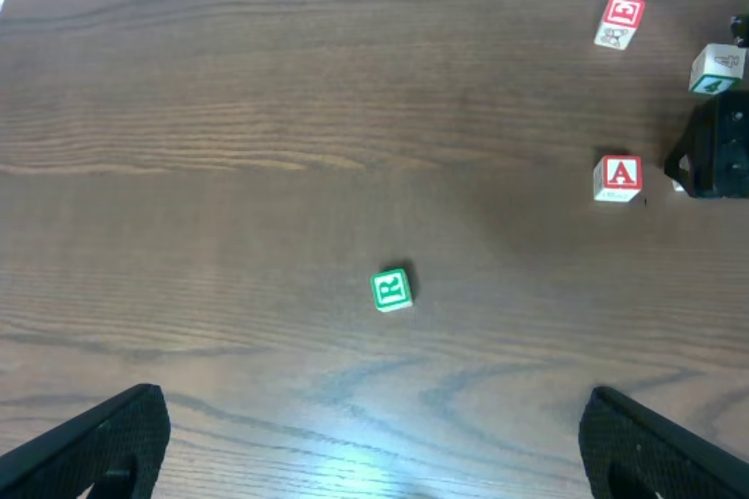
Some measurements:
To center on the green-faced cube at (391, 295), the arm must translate right.
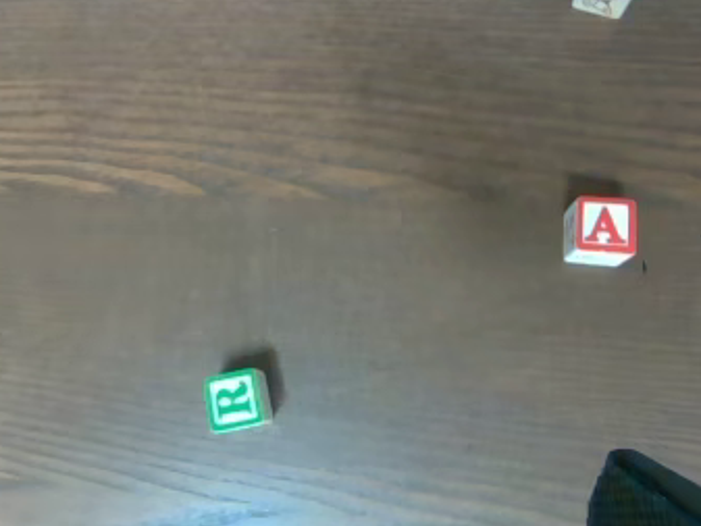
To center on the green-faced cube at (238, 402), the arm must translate left.
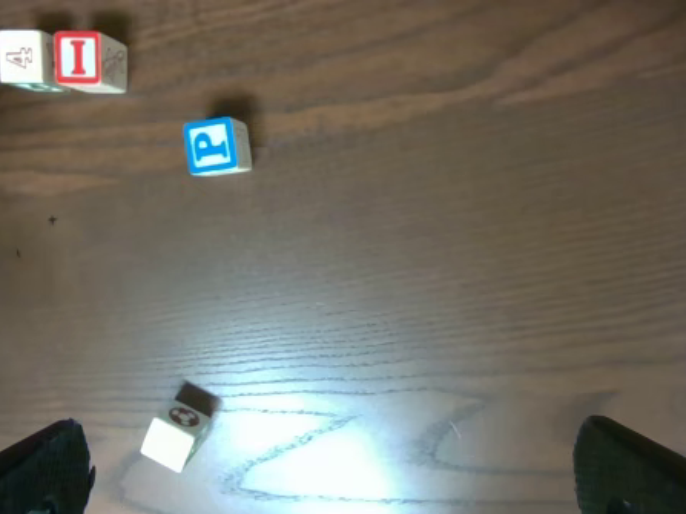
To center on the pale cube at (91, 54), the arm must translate left.
